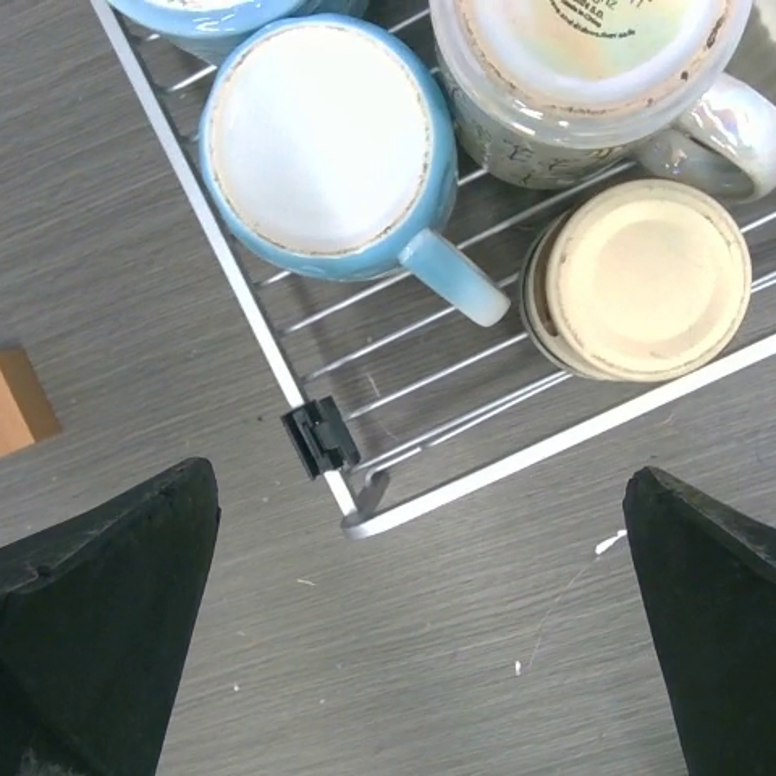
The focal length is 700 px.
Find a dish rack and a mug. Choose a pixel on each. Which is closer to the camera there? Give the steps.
Dish rack: pixel (400, 356), depth ≈ 36.0 cm
Mug: pixel (324, 125), depth ≈ 21.6 cm
Depths: 21.6 < 36.0
Closer to the camera: mug
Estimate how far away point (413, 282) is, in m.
0.354
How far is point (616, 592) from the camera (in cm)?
37.1
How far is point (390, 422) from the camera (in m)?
0.366
